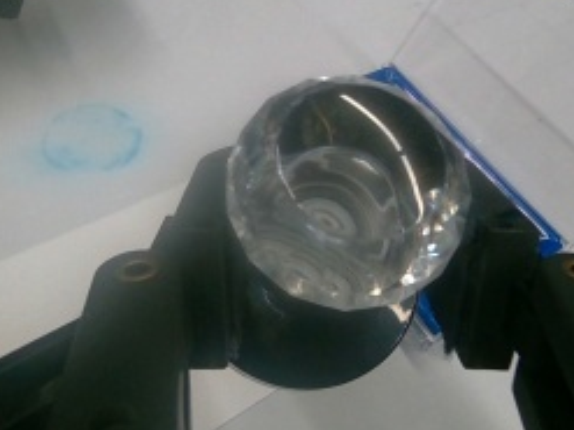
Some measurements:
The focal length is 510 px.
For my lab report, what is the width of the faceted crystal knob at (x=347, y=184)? 1.7in.
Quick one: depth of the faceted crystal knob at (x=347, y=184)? 3.6in.
